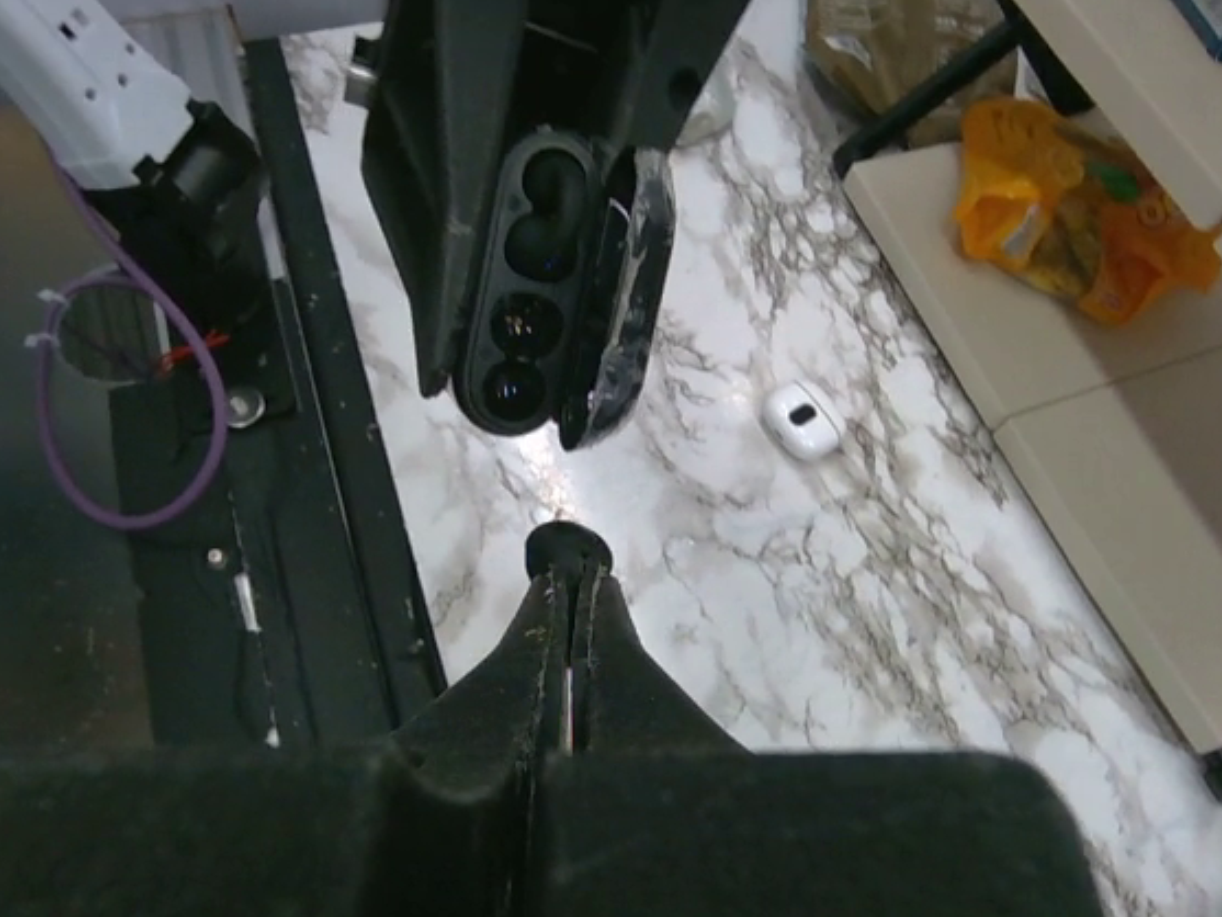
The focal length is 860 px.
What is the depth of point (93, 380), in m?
0.55
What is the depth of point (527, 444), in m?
0.56
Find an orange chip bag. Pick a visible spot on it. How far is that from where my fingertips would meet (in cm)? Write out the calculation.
Where the fingertips would meet: pixel (580, 588), depth ≈ 14.9 cm
Orange chip bag: pixel (1060, 205), depth ≈ 57.1 cm
Forward = object depth − fingertip depth = 57.1 − 14.9 = 42.2 cm
Right of the fingertips ≈ 30.4 cm
Down from the fingertips ≈ -20.0 cm
Straight-line distance = √(forward² + right² + down²) = √(42.2² + 30.4² + (-20.0)²) = 55.7 cm
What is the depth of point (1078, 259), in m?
0.59
